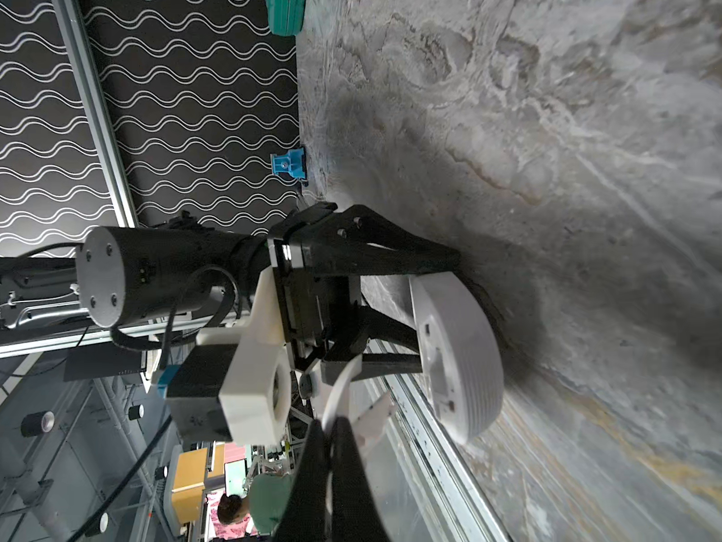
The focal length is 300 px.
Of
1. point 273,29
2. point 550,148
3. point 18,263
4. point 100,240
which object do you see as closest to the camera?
point 550,148

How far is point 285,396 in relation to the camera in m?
0.141

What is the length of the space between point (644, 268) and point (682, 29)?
0.058 meters

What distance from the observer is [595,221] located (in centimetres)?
11.0

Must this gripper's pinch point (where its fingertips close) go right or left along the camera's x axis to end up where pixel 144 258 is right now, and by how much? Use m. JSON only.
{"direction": "left", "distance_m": 0.125}

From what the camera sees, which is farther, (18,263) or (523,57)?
(18,263)

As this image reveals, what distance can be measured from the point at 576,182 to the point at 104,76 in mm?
778

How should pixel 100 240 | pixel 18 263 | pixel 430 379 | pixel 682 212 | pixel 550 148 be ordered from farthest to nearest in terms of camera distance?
1. pixel 18 263
2. pixel 100 240
3. pixel 430 379
4. pixel 550 148
5. pixel 682 212

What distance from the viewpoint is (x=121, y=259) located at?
0.167 meters

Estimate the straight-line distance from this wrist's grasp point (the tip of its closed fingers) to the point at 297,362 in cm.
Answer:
12.4

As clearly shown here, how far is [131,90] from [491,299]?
74.4cm

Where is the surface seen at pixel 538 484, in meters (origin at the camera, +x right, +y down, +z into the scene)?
(0.078, 0.089, 0.147)

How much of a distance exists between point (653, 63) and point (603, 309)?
0.068 meters

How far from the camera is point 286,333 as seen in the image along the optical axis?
7.83 inches

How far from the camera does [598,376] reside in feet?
0.381

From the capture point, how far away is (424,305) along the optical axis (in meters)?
0.151

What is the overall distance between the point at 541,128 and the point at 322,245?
108 millimetres

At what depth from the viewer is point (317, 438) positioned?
0.270ft

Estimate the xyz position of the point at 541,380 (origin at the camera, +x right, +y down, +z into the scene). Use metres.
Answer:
(0.076, 0.043, 0.138)

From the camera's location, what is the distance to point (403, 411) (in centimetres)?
27.7

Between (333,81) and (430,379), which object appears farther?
(333,81)

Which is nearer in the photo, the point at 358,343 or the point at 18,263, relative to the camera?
the point at 358,343

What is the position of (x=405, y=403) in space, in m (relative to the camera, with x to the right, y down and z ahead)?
(0.037, 0.106, 0.270)

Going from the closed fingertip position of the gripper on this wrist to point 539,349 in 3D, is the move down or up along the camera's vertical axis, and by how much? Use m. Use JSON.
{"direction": "up", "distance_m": 0.018}

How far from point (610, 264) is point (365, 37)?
25.8 cm

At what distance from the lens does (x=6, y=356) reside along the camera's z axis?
61.6 centimetres

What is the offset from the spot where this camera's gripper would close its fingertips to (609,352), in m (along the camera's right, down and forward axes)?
(0.092, -0.023, 0.016)
